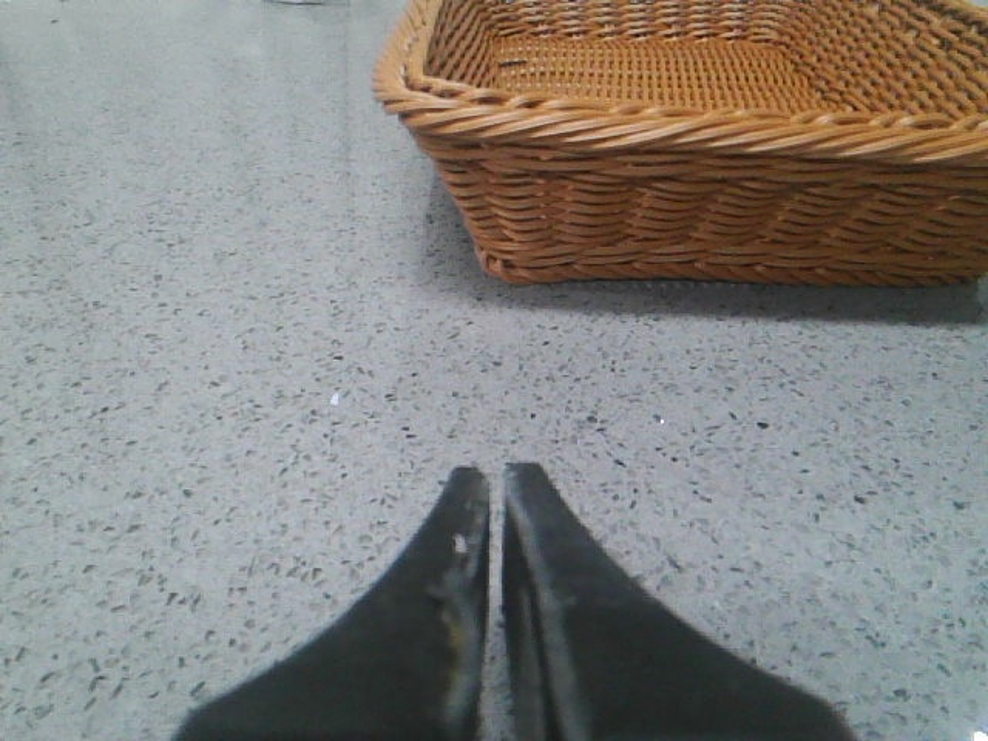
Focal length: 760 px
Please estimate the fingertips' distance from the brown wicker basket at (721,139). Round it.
around 13 cm

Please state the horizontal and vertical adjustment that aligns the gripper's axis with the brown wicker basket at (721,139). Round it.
6 cm right, 5 cm up

